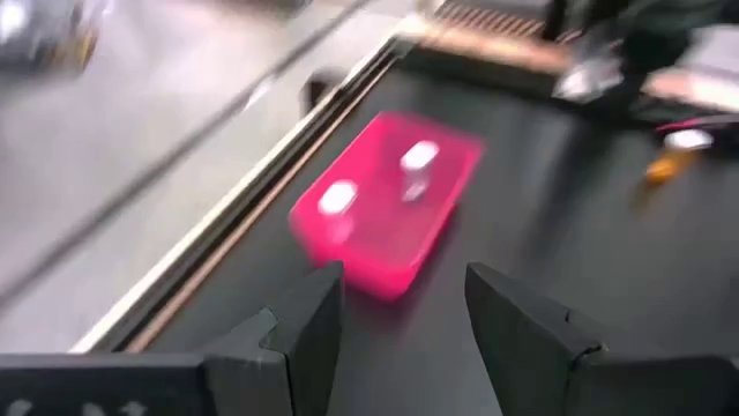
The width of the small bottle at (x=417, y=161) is 3 centimetres.
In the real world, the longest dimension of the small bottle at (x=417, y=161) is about 7 centimetres.
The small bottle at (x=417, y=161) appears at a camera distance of 40 centimetres.
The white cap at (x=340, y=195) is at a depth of 36 centimetres.
